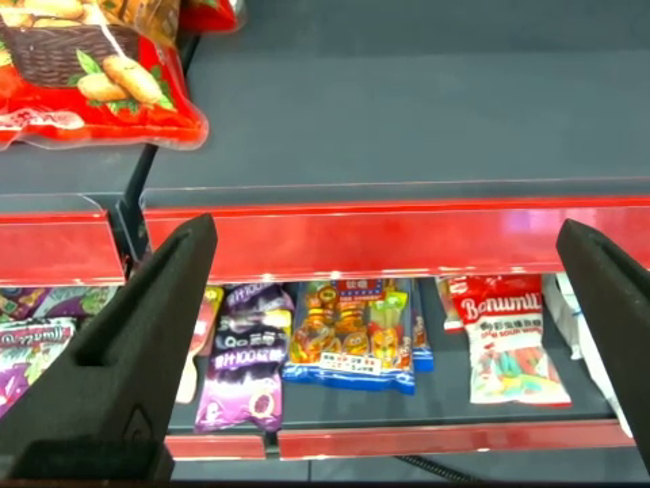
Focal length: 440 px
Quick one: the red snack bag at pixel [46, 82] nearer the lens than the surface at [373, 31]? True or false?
True
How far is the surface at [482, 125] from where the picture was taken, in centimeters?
24.0
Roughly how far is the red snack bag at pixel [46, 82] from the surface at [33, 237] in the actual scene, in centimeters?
8.0
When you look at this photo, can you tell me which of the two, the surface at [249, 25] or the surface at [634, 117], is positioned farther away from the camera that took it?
surface at [249, 25]
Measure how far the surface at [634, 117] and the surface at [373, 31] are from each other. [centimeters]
17.6
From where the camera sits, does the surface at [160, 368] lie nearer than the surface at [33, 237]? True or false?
True
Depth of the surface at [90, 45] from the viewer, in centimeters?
22.5
